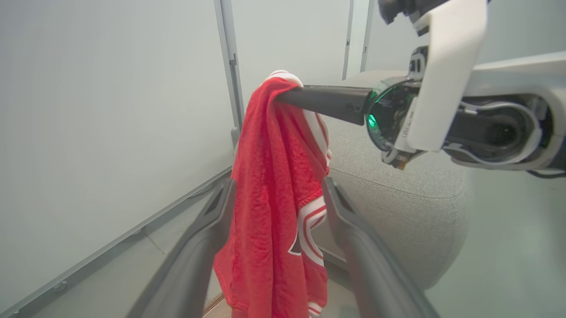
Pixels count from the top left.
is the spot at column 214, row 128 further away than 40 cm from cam yes
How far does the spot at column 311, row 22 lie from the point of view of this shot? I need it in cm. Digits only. 109.5
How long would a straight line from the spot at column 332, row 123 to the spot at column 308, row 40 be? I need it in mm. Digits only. 804
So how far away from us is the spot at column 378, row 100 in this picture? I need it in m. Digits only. 0.135
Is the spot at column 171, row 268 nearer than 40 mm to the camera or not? no
